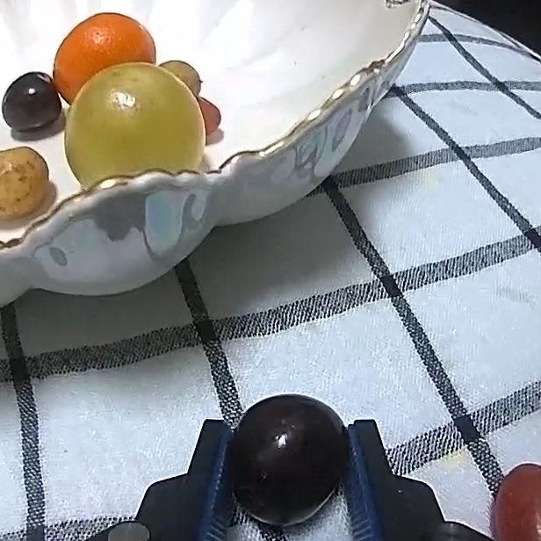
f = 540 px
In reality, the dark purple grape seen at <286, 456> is 2.5 cm wide.
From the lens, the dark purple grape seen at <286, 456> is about 10.7 cm away.
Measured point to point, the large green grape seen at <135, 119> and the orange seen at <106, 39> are 6.3 cm apart.
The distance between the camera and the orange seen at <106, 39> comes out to 18.5 cm.
